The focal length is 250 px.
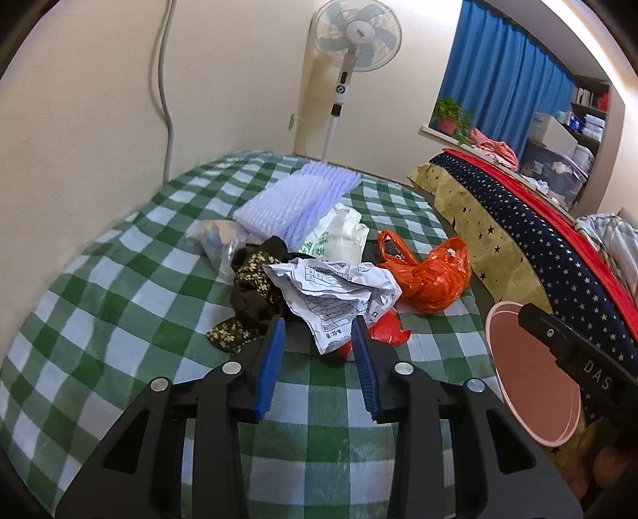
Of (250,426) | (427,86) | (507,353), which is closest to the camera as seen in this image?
(250,426)

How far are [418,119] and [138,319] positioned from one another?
1.62m

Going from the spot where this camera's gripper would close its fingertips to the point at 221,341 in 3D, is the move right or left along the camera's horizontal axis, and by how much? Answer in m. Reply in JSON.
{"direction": "left", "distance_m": 0.071}

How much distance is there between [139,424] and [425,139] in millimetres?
1688

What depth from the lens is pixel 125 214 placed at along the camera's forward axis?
248 millimetres

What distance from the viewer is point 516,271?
0.41 meters

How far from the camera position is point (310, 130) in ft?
4.49

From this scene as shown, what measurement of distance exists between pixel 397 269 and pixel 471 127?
7.200 ft

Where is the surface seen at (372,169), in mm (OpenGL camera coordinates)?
(345, 589, -1481)

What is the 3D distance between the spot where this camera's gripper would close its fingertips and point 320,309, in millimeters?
36

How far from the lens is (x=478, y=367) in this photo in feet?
0.60

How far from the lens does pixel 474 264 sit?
0.56m

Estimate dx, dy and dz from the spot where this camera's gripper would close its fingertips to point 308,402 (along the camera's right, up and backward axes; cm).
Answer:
(-0.7, -6.2, -1.8)

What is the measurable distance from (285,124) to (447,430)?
1.21m

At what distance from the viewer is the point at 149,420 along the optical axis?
4.5 cm

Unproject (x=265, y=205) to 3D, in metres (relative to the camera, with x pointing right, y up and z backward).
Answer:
(-0.054, 0.055, -0.238)

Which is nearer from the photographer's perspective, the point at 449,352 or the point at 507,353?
the point at 449,352

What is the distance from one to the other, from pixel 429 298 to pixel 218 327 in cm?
19.2

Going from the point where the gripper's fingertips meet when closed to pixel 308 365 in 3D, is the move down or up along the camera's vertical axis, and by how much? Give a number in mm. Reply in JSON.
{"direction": "down", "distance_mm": 43}

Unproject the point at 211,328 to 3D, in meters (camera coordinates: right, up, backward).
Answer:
(-0.084, -0.053, -0.175)

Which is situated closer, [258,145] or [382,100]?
[258,145]

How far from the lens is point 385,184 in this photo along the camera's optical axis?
50.3 cm

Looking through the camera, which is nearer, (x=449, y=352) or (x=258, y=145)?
(x=449, y=352)

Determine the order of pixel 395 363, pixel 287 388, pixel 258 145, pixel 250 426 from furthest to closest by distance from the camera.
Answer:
pixel 258 145 → pixel 287 388 → pixel 250 426 → pixel 395 363

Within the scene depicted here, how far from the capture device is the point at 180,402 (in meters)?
0.06

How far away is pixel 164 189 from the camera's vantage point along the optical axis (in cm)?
28.9

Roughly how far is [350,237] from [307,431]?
0.18 m
